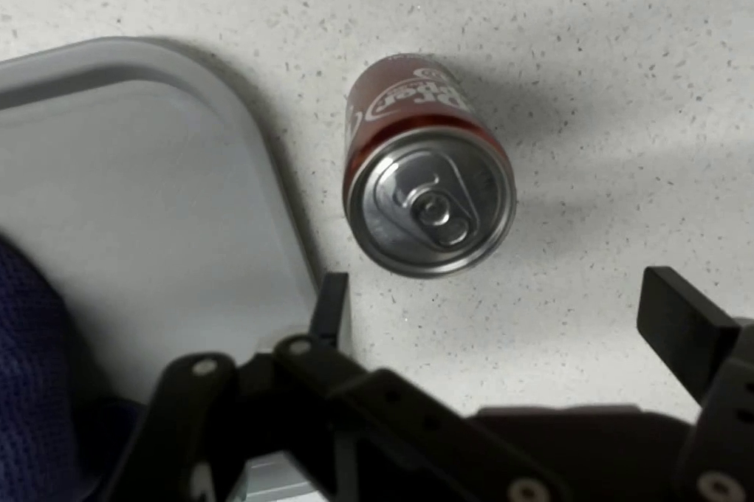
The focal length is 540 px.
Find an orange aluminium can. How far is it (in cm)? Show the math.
Pixel: (430, 193)
Endpoints: (347, 217), (482, 123)
Apparent size = sqrt((482 - 347)^2 + (217 - 123)^2) = 165 px
Real size: about 4.9 cm
Distance from the camera = focal length * real size / apparent size = 540 * 4.9 / 165 = 16.0 cm
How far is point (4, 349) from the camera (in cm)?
25.5
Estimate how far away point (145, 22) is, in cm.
23.4
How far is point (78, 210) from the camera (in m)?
0.272
